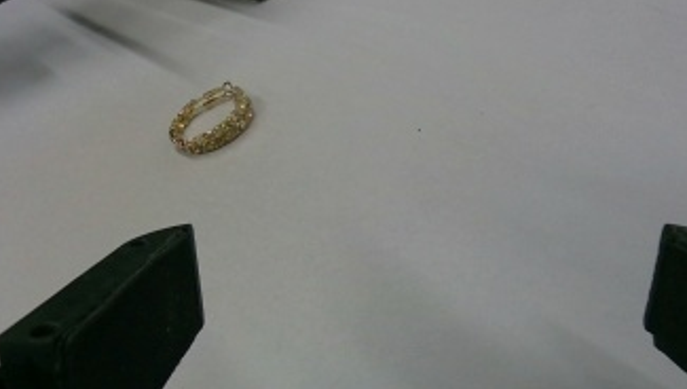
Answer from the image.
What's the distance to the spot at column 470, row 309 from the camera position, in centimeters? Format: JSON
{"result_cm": 13.4}
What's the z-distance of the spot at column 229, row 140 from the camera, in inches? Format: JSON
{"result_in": 9.0}
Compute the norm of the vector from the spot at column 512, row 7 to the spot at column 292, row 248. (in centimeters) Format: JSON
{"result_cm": 17.8}
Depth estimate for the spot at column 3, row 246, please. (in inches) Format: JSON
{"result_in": 8.9}
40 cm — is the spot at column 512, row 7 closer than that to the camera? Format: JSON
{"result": true}
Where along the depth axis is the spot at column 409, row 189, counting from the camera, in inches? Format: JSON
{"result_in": 6.9}
